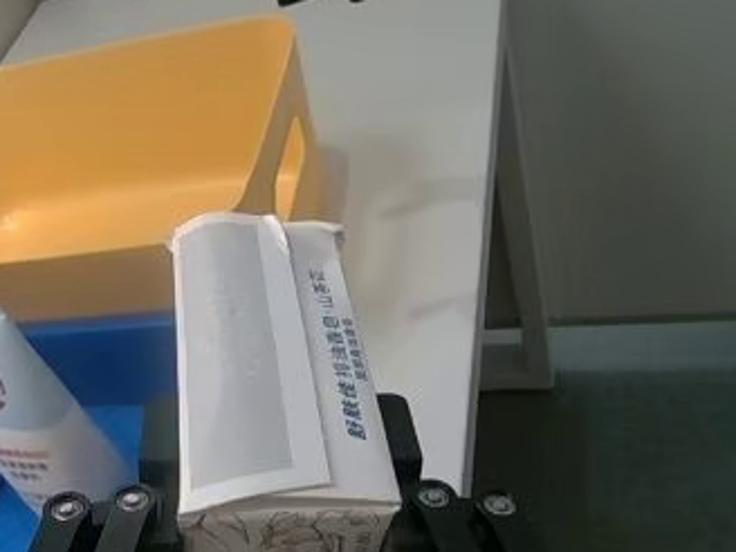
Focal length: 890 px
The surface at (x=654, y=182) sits 106.0 centimetres from the camera.
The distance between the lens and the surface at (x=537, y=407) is 129.3 centimetres.
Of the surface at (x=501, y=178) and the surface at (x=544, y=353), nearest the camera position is the surface at (x=501, y=178).
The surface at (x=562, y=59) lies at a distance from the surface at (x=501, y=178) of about 15.2 centimetres.
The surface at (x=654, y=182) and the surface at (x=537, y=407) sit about 38.2 centimetres from each other.
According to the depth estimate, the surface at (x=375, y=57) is 73.2 centimetres from the camera.
